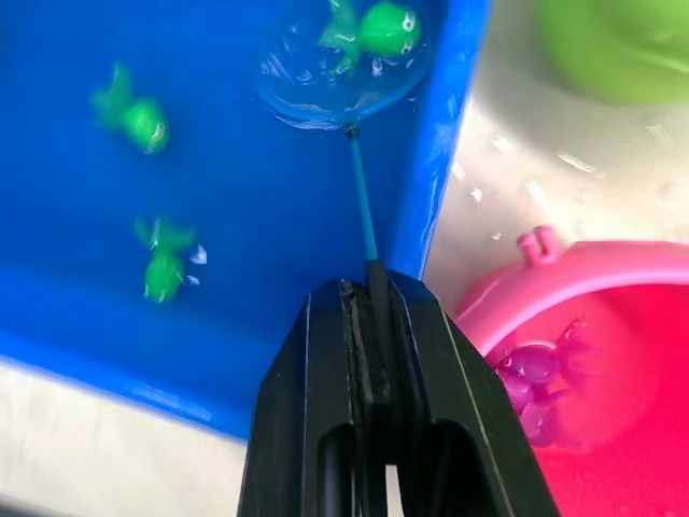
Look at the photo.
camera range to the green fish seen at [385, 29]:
6 in
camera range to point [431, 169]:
4 in
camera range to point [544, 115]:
7 in
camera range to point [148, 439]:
8 in
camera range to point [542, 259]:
4 in
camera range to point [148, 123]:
7 in
